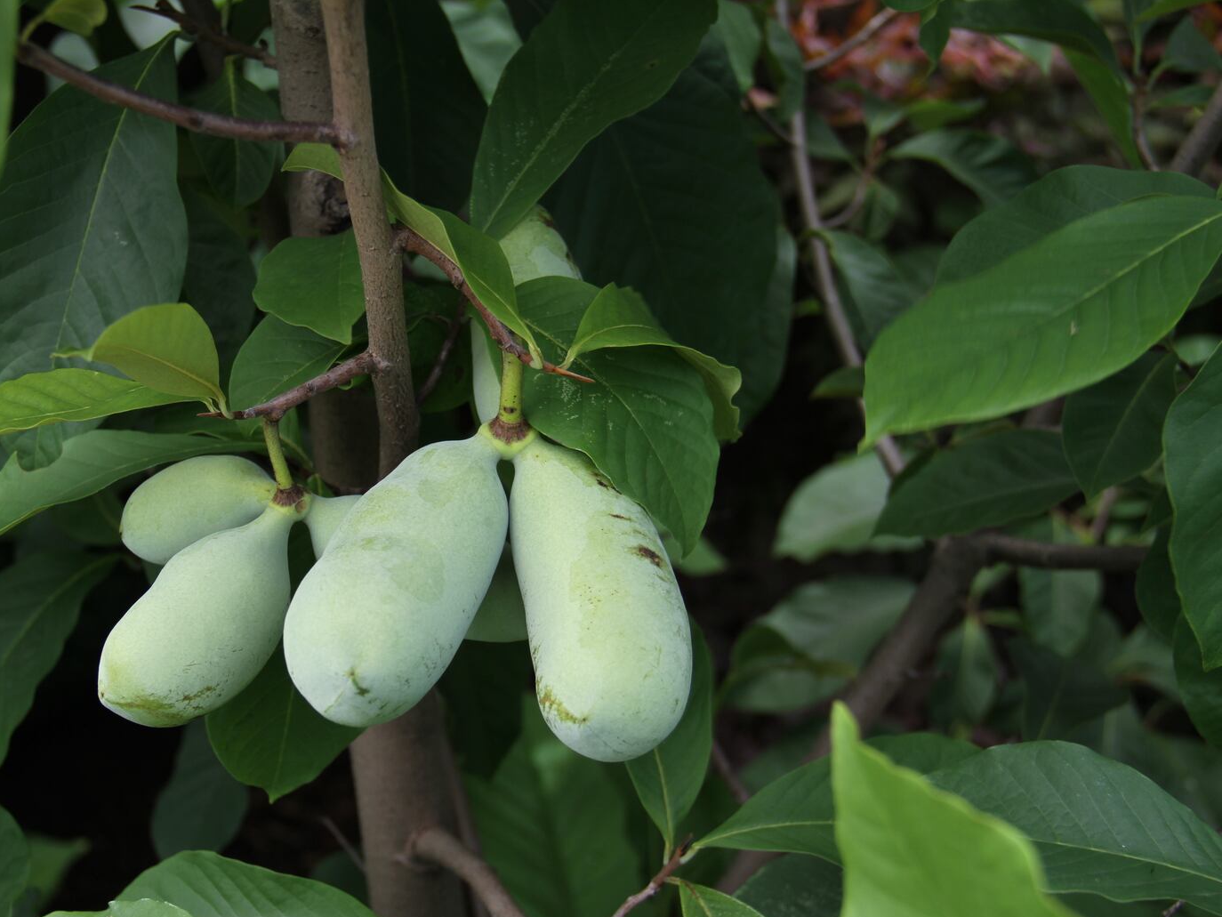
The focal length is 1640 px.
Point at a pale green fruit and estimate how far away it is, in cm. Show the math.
Location: (596, 607)
Endpoints: (548, 442), (636, 755)
Apparent span = sqrt((636 - 548)**2 + (755 - 442)**2) = 325 px
True span ~ 9.8 cm
Distance = focal length * true span / apparent span = 1640 * 9.8 / 325 = 49.5 cm
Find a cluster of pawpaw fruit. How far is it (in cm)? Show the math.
Location: (407, 591)
Endpoints: (151, 588), (680, 600)
Apparent span = sqrt((680 - 151)**2 + (600 - 588)**2) = 529 px
True span ~ 16.4 cm
Distance = focal length * true span / apparent span = 1640 * 16.4 / 529 = 50.8 cm
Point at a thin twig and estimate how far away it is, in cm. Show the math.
Location: (176, 111)
Endpoints: (17, 60), (341, 145)
Apparent span = sqrt((341 - 17)**2 + (145 - 60)**2) = 335 px
True span ~ 10.0 cm
Distance = focal length * true span / apparent span = 1640 * 10.0 / 335 = 49.0 cm
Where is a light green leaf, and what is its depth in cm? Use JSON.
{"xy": [60, 486], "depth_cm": 59.6}
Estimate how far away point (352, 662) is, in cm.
47.8
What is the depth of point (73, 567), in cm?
84.1
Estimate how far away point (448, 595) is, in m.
0.495
